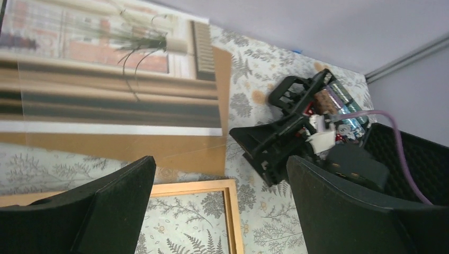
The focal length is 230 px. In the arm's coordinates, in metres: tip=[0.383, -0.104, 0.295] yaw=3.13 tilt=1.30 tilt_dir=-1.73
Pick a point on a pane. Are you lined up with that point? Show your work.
Pane: at (184, 220)
Going straight down, the gripper lands at: (148, 196)
Error right in the picture ≈ 0.066 m
Error up in the picture ≈ -0.037 m
Picture right, in the arm's axes = (cos(yaw), sin(yaw)) = (cos(3.13), sin(3.13)) = (-1.000, 0.012)
Picture up, in the arm's axes = (-sin(yaw), cos(yaw)) = (-0.012, -1.000)
Move = error right × picture right + error up × picture up = 0.066 × (-1.000, 0.012) + (-0.037) × (-0.012, -1.000) = (-0.066, 0.038) m
New position = tip + move = (0.383, -0.104) + (-0.066, 0.038) = (0.317, -0.066) m
Distance to move = √((-0.066)² + 0.038²) = 0.076 m
Lined up (within 0.02 m)? 0.076 ≥ 0.02, so no
